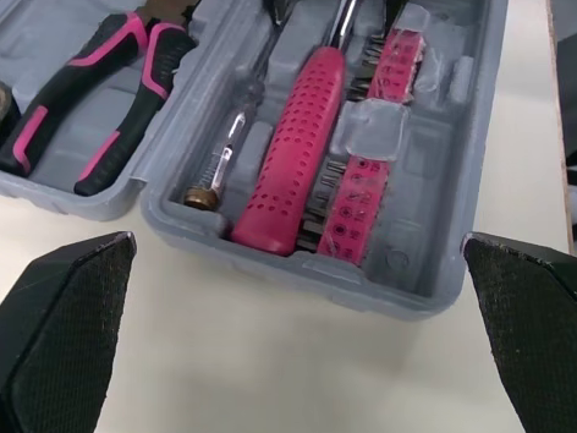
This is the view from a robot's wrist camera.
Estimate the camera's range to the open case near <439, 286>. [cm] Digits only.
16.9
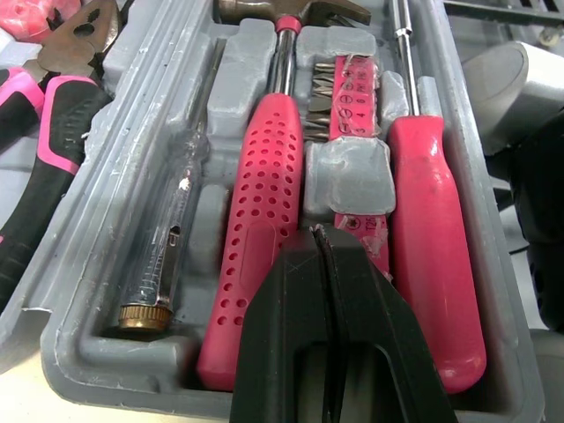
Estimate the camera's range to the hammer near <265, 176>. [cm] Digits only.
10.3
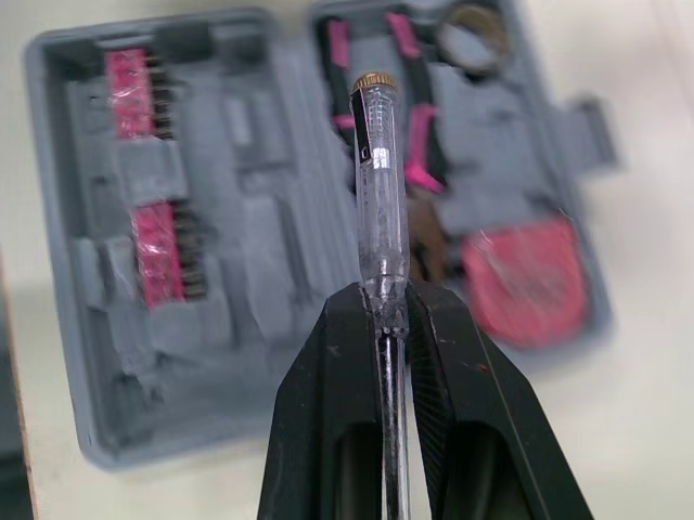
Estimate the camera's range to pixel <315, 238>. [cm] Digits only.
19.5
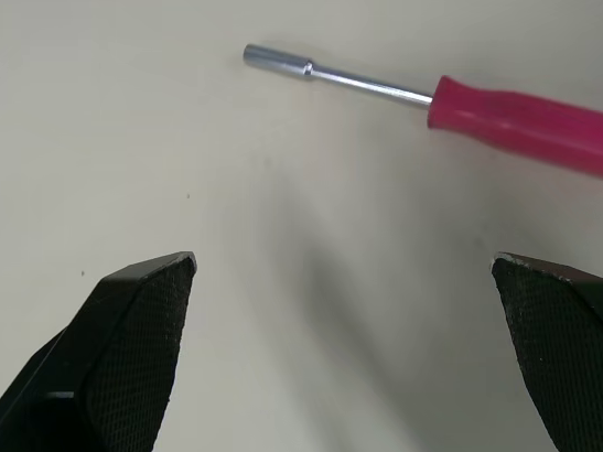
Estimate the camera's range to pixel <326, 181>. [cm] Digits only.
17.8
